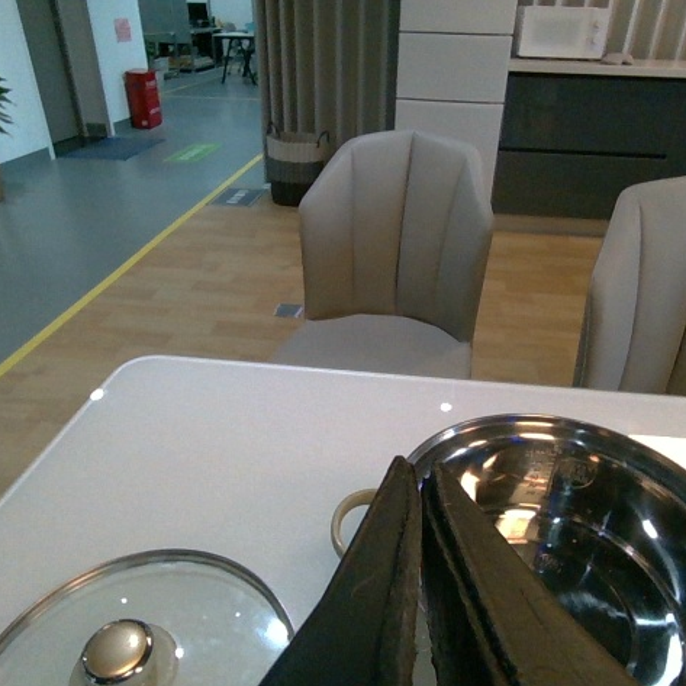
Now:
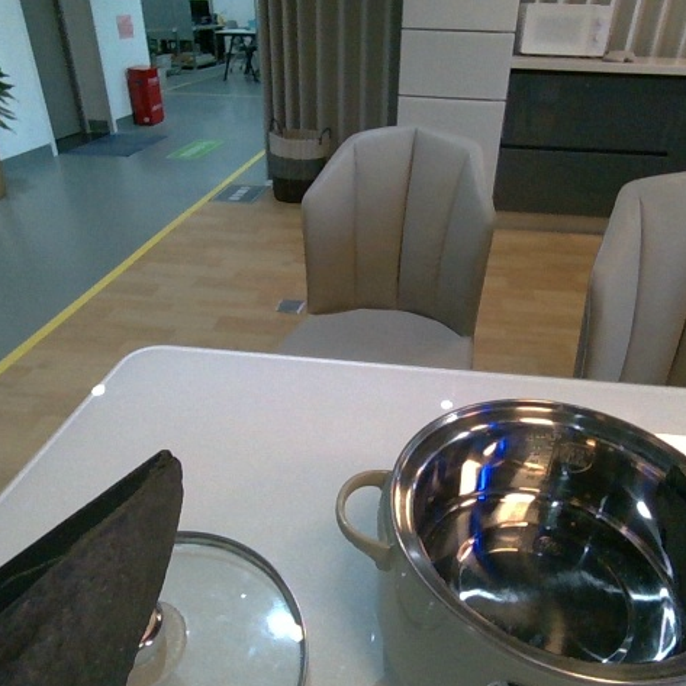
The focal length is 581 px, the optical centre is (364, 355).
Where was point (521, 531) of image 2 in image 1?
[521, 548]
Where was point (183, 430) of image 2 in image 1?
[178, 441]
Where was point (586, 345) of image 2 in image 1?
[586, 352]
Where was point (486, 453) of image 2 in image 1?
[485, 467]
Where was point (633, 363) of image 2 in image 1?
[633, 369]
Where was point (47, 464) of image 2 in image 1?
[38, 478]
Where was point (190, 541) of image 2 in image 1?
[183, 559]
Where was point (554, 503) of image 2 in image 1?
[555, 520]
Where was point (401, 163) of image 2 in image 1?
[398, 167]
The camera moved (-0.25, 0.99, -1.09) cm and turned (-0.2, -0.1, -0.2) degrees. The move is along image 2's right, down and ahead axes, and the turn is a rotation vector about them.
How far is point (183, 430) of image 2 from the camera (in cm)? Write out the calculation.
Same point in image 1: (178, 441)
Lens distortion: small
With the camera's turn undone = (178, 441) rotated by (0.2, 0.1, 0.2) degrees = (179, 438)
Disparity in y = 438 - 430 = 8 px, too small to triangulate
Estimated depth ≈ 68.7 cm
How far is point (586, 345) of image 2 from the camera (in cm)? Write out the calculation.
Same point in image 1: (586, 352)
Lens distortion: small
With the camera's turn undone = (586, 352) rotated by (0.2, 0.1, 0.2) degrees = (587, 351)
Disparity in y = 351 - 345 = 6 px, too small to triangulate
Estimated depth ≈ 110.8 cm
